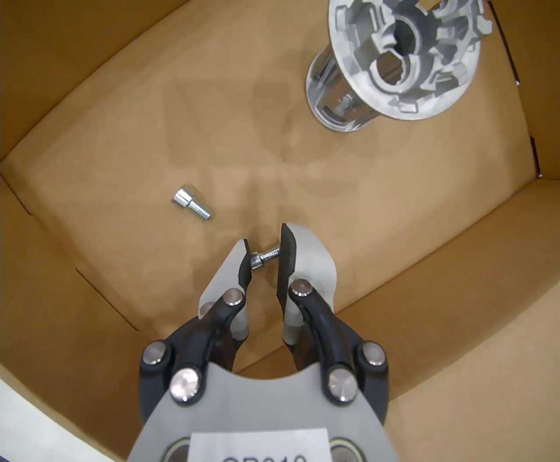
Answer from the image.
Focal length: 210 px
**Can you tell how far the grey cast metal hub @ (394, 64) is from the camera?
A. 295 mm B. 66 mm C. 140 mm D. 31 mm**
B.

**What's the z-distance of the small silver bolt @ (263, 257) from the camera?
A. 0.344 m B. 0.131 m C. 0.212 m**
B.

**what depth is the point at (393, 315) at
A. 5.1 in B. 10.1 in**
A.

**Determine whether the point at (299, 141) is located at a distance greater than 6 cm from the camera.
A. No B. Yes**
B.

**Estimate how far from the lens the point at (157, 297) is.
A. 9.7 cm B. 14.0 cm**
B.

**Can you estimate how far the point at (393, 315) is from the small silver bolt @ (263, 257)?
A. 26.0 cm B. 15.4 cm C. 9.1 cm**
C.

